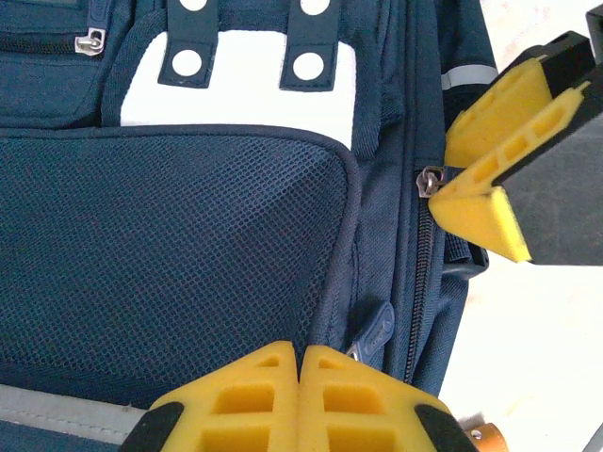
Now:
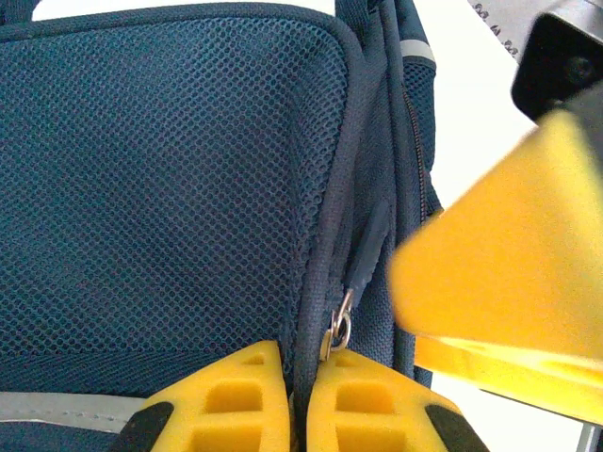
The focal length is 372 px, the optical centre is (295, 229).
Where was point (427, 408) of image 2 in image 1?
on the gripper
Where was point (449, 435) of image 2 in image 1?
on the gripper
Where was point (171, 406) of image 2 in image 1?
on the gripper
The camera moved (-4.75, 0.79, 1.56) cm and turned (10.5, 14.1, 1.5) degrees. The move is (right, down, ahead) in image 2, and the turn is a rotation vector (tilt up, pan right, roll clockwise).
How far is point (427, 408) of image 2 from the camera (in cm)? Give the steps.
Same point in image 1: it moves with the camera, so can't triangulate
Depth: about 6.2 cm
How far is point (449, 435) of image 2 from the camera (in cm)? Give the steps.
Same point in image 1: it moves with the camera, so can't triangulate
Depth: about 5.5 cm
